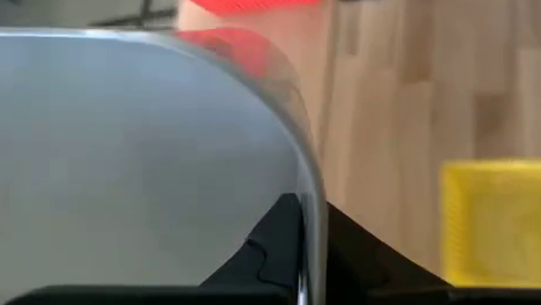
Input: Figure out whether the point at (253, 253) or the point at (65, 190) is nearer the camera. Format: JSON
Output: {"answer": "point at (253, 253)"}
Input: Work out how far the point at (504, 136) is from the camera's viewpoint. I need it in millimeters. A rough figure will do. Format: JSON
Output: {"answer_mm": 381}
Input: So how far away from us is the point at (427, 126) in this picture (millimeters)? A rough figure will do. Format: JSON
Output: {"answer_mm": 420}
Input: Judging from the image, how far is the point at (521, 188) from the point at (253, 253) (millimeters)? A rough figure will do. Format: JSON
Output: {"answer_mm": 375}
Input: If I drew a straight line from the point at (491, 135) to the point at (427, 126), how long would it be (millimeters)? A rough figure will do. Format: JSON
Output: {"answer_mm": 65}
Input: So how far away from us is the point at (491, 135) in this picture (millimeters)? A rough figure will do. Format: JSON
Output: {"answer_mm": 387}
